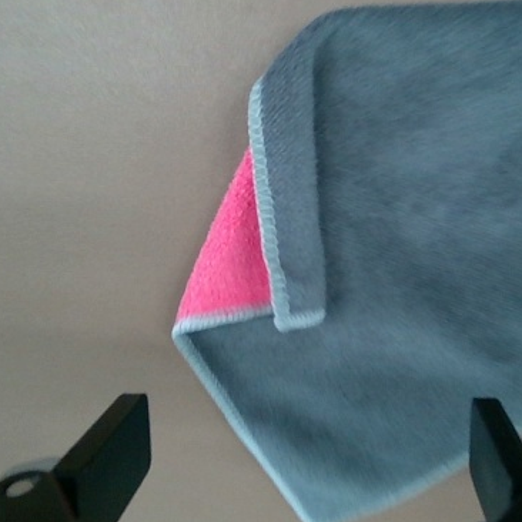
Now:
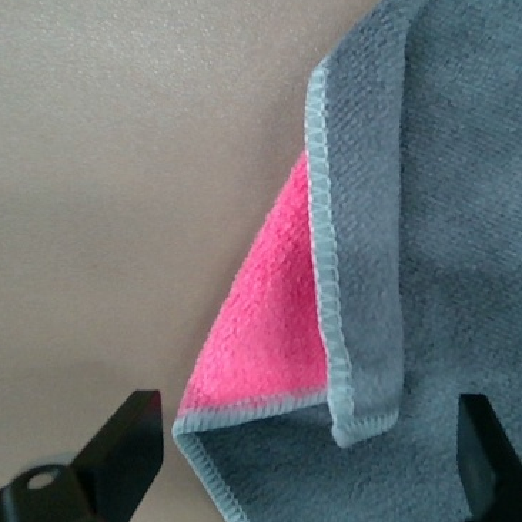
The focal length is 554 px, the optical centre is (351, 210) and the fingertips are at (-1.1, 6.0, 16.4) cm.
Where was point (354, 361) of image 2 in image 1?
[287, 277]
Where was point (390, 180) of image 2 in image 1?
[306, 157]
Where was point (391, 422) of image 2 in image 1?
[317, 319]
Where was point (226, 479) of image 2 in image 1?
[210, 369]
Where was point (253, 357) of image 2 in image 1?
[223, 281]
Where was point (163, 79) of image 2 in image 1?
[152, 91]
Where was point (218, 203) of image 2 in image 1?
[196, 177]
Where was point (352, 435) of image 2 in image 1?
[289, 325]
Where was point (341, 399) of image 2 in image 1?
[280, 302]
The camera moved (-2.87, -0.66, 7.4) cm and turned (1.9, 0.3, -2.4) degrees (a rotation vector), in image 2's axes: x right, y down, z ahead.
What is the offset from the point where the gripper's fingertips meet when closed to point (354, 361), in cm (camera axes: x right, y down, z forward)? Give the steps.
In image 1: (287, 277)
Lens distortion: small
With the camera's turn undone = (287, 277) rotated by (-1.9, -0.3, 2.4) degrees = (281, 293)
Disparity in x = 281 - 354 = -73 px
Pixels from centre = 281 - 351 = -70 px
Depth = (focal length * move right - pixels from centre * move ahead) / disparity = (554 * (-2.87) - (-70) * 7.4) / (-73) = (-1589.98 - (-518)) / (-73) = -1071.98 / (-73) = 14.7 cm
Right of the camera = (x - centre x) * depth / focal length = (354 - 351) * 14.7 / 554 = 0.1 cm
Down from the camera = (y - centre y) * depth / focal length = (361 - 210) * 14.7 / 554 = 4.0 cm
From the fingertips = (right, down, depth) - fingertips = (0.1, 4.0, 14.7) - (-1.1, 6.0, 16.4) = (1.2, -2.0, -1.7) cm
Between the fingers? no
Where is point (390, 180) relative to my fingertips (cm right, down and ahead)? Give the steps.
In image 1: (306, 157)
Lens distortion: small
With the camera's turn undone = (306, 157) rotated by (-1.9, -0.3, 2.4) degrees = (305, 174)
Disparity in x = 305 - 390 = -85 px
Pixels from centre = 305 - 351 = -46 px
Depth = (focal length * move right - pixels from centre * move ahead) / disparity = (554 * (-2.87) - (-46) * 7.4) / (-85) = (-1589.98 - (-340.4)) / (-85) = -1249.58 / (-85) = 14.7 cm
Right of the camera = (x - centre x) * depth / focal length = (390 - 351) * 14.7 / 554 = 1.0 cm
Down from the camera = (y - centre y) * depth / focal length = (180 - 210) * 14.7 / 554 = -0.8 cm
From the fingertips = (right, down, depth) - fingertips = (1.0, -0.8, 14.7) - (-1.1, 6.0, 16.4) = (2.1, -6.8, -1.7) cm
Between the fingers? no
